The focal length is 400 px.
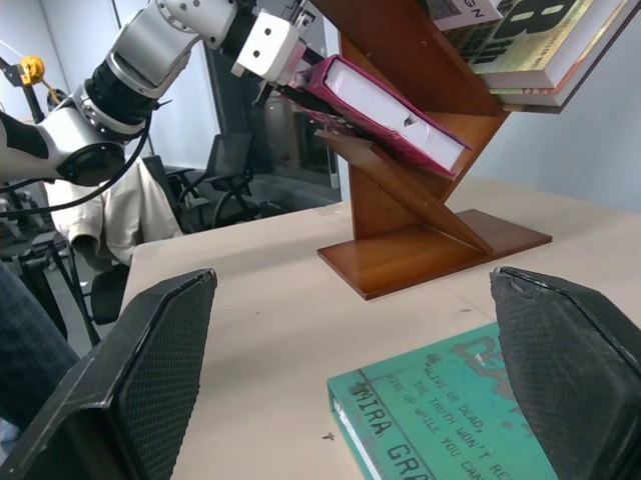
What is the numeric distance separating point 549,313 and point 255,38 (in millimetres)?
339

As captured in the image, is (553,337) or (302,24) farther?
(302,24)

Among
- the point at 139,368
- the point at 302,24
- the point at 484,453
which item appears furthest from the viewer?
the point at 302,24

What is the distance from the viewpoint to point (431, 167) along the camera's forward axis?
1.366 feet

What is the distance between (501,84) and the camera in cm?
42.9

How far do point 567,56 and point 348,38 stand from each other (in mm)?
261

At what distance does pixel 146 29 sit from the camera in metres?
0.35

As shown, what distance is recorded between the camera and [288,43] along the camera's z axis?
333 mm

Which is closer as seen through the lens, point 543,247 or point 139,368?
point 139,368

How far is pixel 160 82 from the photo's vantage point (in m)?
0.38

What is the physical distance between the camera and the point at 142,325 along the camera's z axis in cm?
6.8

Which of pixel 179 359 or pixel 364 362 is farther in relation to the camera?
pixel 364 362

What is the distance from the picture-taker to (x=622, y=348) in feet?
0.20

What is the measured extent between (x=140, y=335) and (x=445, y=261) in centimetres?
47.0

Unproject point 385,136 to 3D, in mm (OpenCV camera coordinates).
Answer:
(68, -101, 384)

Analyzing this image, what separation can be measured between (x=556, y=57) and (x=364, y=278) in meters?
0.30

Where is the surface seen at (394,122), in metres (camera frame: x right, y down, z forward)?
(0.072, -0.108, 0.362)

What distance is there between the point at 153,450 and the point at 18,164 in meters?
0.41

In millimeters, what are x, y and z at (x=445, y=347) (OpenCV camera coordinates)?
(103, 86, 312)

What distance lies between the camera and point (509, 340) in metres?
0.09

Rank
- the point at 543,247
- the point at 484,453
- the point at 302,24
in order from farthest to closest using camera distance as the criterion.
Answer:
the point at 543,247 → the point at 302,24 → the point at 484,453

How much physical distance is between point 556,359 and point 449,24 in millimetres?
426

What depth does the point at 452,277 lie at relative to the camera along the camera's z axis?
1.548 ft
